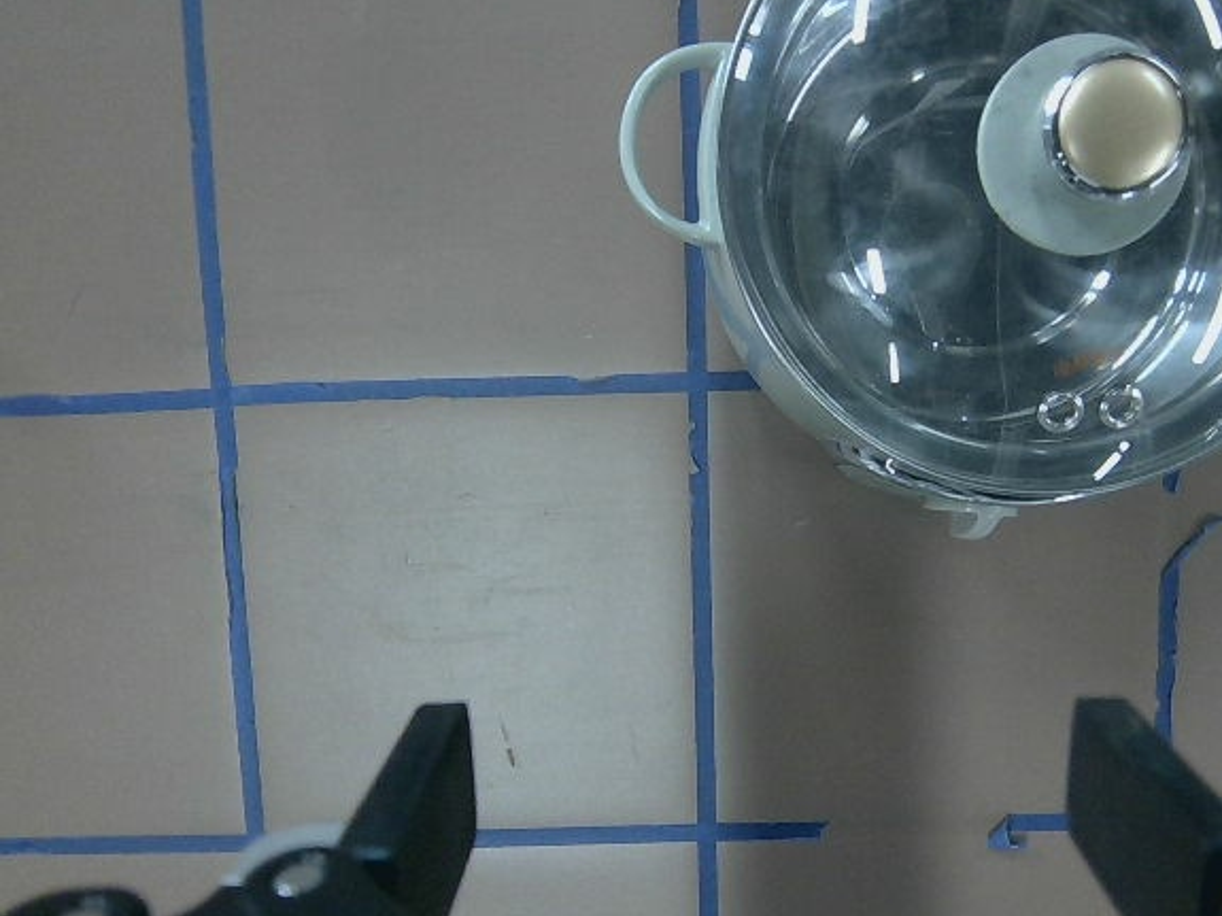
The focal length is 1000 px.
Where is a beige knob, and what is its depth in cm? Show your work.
Position in the image: (1121, 113)
Edge pixels: (1058, 142), (1183, 106)
Size in pixels = sqrt((1183 - 1058)^2 + (142 - 106)^2) = 130 px
Real size: about 3.8 cm
Distance = focal length * real size / size in pixels = 1000 * 3.8 / 130 = 29.2 cm
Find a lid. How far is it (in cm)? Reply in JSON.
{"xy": [1042, 219], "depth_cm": 31.3}
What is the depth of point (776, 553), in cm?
50.3
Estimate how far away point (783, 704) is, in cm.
51.1
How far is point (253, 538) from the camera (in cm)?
50.2
